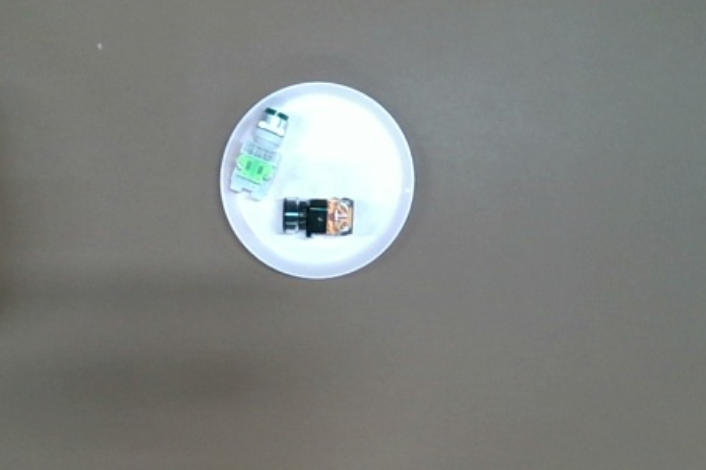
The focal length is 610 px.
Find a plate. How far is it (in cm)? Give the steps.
Position in the image: (358, 138)
Endpoints: (219, 181), (414, 181)
Apparent size = 414 − 219 = 195 px
Physical size ≈ 18.7 cm
Distance = focal length × physical size / apparent size = 610 × 18.7 / 195 = 58.5 cm
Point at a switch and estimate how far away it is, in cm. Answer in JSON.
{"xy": [320, 217], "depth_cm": 58.4}
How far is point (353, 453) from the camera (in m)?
0.636
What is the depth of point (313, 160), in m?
0.585
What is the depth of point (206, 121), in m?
0.584
